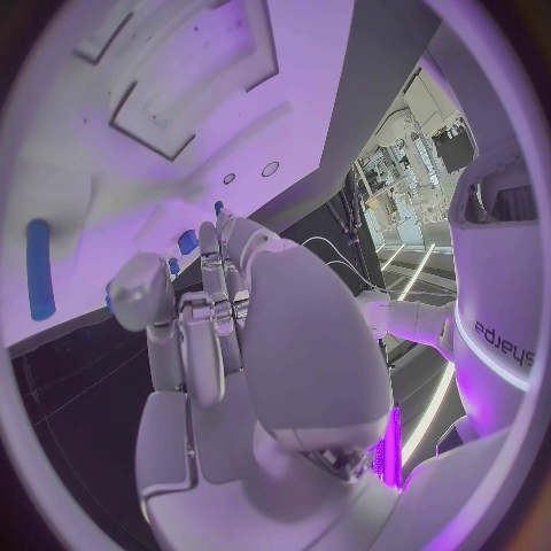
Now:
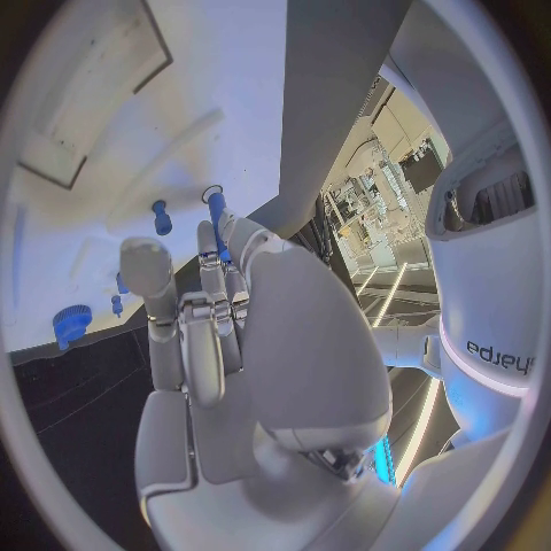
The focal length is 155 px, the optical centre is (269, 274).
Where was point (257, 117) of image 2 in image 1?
[315, 109]
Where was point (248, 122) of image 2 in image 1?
[307, 112]
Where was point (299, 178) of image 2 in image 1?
[337, 154]
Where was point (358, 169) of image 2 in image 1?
[389, 138]
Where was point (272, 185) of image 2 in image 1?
[314, 161]
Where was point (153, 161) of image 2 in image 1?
[233, 141]
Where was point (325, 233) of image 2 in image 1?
[355, 204]
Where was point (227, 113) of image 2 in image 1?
[294, 106]
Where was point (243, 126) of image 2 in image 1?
[303, 116]
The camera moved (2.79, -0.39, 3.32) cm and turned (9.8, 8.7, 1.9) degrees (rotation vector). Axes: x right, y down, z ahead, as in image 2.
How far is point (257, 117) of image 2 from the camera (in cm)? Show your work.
Match in image 1: (315, 109)
Lens distortion: too large to triangulate
Depth by eye: about 9.4 cm
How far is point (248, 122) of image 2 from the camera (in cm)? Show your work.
Match in image 1: (307, 112)
Lens distortion: too large to triangulate
Depth by eye: about 9.4 cm
